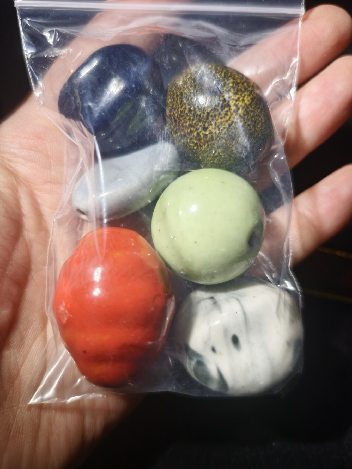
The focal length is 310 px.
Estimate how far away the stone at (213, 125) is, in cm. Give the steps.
Edges: (219, 64), (219, 168)
Real span ≈ 3.0 cm
Span in the image = 168 − 64 = 104 px
Depth = focal length × real span / span in the image = 310 × 3.0 / 104 = 8.9 cm
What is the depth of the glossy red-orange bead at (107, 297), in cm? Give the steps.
Edges: (113, 227), (113, 386)
Real span ≈ 4.3 cm
Span in the image = 386 − 227 = 159 px
Depth = focal length × real span / span in the image = 310 × 4.3 / 159 = 8.4 cm
